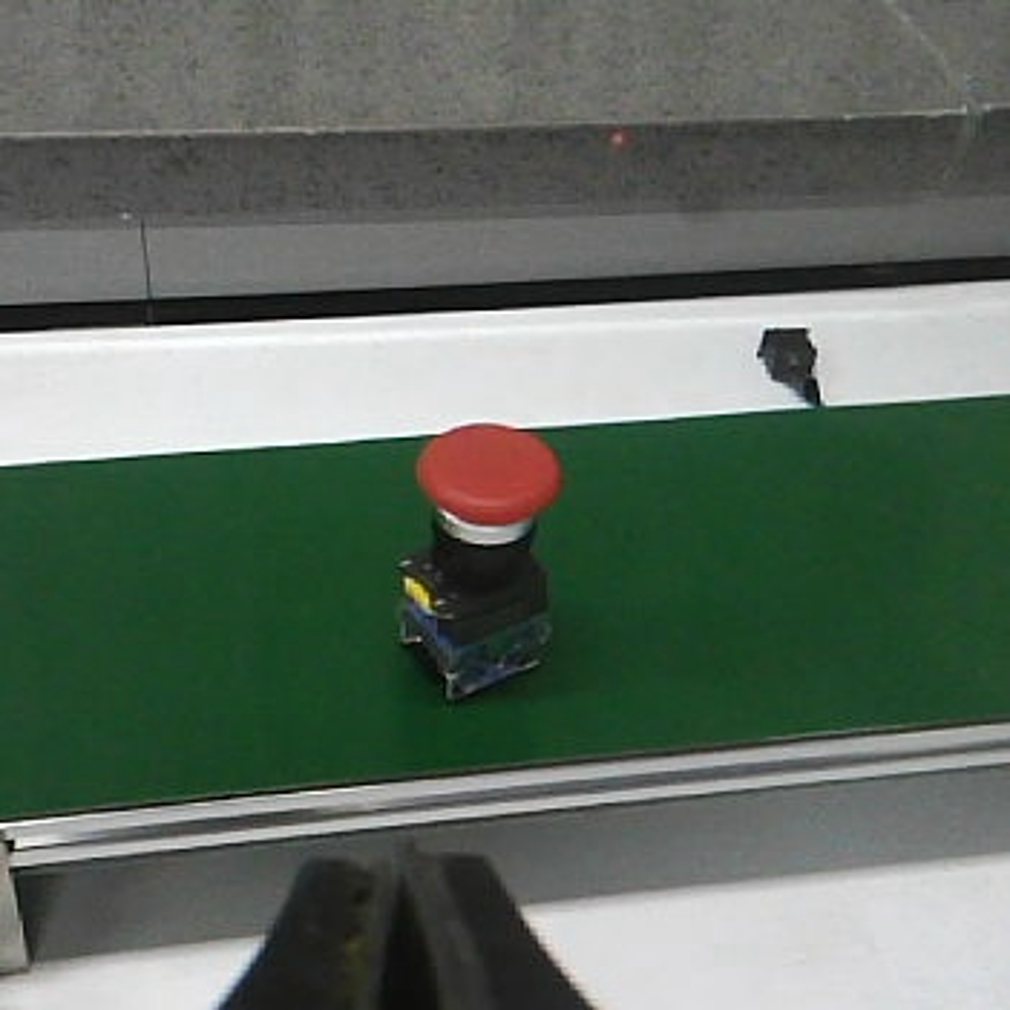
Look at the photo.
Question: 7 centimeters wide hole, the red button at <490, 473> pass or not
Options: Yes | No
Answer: Yes

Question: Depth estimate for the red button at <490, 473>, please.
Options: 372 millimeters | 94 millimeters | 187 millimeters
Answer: 372 millimeters

